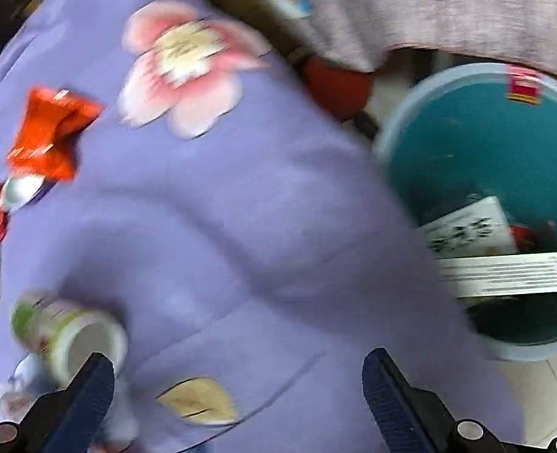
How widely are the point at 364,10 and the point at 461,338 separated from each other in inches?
12.84

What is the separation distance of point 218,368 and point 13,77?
477mm

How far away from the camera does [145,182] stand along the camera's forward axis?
262 mm

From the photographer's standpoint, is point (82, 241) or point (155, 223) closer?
point (155, 223)

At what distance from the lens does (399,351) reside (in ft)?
0.554

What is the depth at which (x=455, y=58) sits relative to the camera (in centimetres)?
31.7

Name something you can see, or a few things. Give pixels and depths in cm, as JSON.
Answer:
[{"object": "purple floral cloth", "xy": [243, 243], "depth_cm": 21.4}]

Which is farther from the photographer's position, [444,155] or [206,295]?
[444,155]

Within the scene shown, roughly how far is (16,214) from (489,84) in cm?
48.0

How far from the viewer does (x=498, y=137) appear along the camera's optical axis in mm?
321

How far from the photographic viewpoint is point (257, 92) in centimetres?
24.0

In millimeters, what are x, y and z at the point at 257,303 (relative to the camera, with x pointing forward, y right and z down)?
(199, -11, 42)

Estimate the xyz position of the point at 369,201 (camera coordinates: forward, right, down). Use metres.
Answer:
(0.206, 0.051, -0.015)

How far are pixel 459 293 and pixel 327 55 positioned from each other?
423 mm

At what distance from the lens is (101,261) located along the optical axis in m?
0.258

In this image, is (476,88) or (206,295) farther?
(476,88)

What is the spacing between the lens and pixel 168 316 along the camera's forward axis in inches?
8.70

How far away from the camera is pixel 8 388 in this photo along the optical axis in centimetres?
26.3
